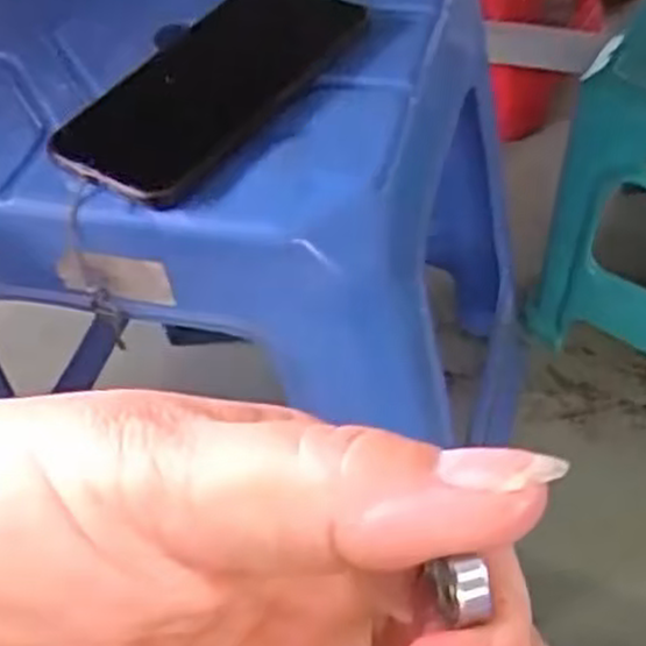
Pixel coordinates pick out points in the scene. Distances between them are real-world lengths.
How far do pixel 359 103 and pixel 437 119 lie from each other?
54 mm

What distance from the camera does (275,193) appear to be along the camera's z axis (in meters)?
0.404

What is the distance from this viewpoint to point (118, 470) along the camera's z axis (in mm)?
136

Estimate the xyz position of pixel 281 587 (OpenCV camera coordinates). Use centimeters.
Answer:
(-0.8, 4.9, 16.4)

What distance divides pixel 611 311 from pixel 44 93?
0.506 m

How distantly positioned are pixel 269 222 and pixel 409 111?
0.313 ft

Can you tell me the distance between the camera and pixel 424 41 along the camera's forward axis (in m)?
0.469

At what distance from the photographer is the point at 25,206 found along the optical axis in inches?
17.05

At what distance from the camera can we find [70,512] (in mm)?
134

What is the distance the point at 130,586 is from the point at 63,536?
12 mm

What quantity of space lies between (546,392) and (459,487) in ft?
2.426

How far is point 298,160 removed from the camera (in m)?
0.415

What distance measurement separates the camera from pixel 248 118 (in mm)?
438

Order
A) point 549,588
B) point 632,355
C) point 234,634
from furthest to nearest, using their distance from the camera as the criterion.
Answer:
point 632,355 > point 549,588 > point 234,634

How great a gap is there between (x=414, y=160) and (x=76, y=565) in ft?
1.093

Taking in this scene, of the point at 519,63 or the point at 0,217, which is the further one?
the point at 519,63

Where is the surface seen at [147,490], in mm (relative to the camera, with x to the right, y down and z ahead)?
(-26, 25, 134)

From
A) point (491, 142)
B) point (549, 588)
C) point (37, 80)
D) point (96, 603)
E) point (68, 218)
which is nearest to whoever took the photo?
point (96, 603)

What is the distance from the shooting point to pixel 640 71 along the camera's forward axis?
25.44 inches

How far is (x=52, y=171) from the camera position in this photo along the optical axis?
43.1cm

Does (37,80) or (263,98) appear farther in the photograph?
(37,80)

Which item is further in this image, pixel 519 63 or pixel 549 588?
pixel 519 63

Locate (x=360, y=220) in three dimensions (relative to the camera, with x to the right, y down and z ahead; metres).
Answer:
(0.017, -0.044, 0.391)
